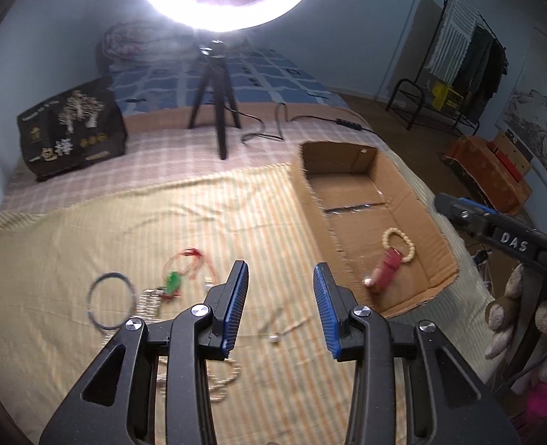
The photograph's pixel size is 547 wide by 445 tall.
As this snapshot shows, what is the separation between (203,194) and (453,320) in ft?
1.395

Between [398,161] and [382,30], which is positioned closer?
[398,161]

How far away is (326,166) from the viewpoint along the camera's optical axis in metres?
0.360

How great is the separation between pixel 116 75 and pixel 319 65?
147.1 centimetres

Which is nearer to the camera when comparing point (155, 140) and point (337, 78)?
point (155, 140)

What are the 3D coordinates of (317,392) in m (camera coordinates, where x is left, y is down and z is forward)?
(-0.043, 0.175, 0.179)

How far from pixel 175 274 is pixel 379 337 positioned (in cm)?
22.1

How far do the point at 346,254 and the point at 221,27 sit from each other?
375mm

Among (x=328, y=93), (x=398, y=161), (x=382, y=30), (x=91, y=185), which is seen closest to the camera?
(x=91, y=185)

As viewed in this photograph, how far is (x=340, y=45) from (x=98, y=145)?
1.820 m

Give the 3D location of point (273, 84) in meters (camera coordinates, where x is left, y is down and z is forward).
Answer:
(0.002, -0.477, 0.680)

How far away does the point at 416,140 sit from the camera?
141.6 centimetres

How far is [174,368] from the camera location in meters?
0.051

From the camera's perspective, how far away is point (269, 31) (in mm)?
1141

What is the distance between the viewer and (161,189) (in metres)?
0.298

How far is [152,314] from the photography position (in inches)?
7.86

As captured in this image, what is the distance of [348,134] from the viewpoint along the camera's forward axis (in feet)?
1.617

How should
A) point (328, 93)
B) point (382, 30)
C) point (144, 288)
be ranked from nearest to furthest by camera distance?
1. point (144, 288)
2. point (328, 93)
3. point (382, 30)

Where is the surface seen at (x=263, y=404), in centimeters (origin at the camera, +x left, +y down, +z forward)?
(1.1, 17.8, 16.6)

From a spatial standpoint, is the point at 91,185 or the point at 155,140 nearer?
the point at 91,185

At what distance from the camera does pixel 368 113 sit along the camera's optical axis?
1.514 m

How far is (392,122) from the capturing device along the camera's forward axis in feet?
4.955

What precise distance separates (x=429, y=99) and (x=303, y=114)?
1.783 metres
